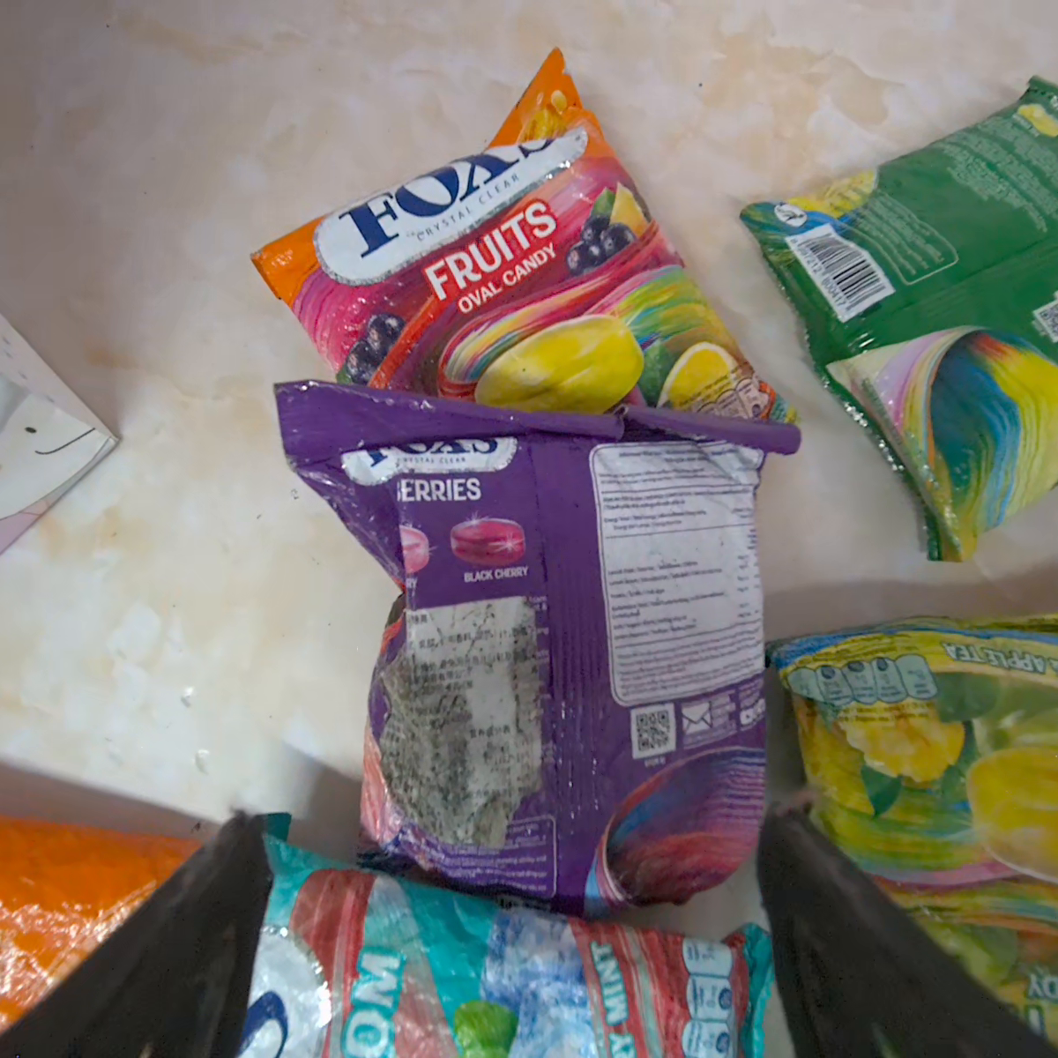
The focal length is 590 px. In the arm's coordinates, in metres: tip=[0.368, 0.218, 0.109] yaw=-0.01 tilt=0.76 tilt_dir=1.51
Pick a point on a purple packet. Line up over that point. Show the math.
Purple packet: pixel (556, 624)
Going straight down, the gripper lands at: (504, 797)
Offset right in the image ≈ 0.013 m
Offset up in the image ≈ 0.038 m
Image right, in the arm's axes = (cos(yaw), sin(yaw)) = (cos(-0.01), sin(-0.01)) = (1.000, -0.010)
Image up, in the arm's axes = (-sin(yaw), cos(yaw)) = (0.010, 1.000)
Move = offset right × image right + offset up × image up = 0.013 × (1.000, -0.010) + 0.038 × (0.010, 1.000) = (0.013, 0.038) m
New position = tip + move = (0.368, 0.218) + (0.013, 0.038) = (0.381, 0.256) m
Length of the move = √(0.013² + 0.038²) = 0.040 m
Lined up already (within 0.02 m)? 0.040 ≥ 0.02, so no
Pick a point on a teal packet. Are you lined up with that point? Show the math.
Teal packet: pixel (492, 972)
Going straight down, the gripper lands at: (504, 797)
Offset right in the image ≈ -0.002 m
Offset up in the image ≈ -0.036 m
Image right, in the arm's axes = (cos(yaw), sin(yaw)) = (cos(-0.01), sin(-0.01)) = (1.000, -0.010)
Image up, in the arm's axes = (-sin(yaw), cos(yaw)) = (0.010, 1.000)
Move = offset right × image right + offset up × image up = -0.002 × (1.000, -0.010) + (-0.036) × (0.010, 1.000) = (-0.002, -0.036) m
New position = tip + move = (0.368, 0.218) + (-0.002, -0.036) = (0.366, 0.182) m
Length of the move = √((-0.002)² + (-0.036)²) = 0.036 m
Lined up (within 0.02 m)? 0.036 ≥ 0.02, so no
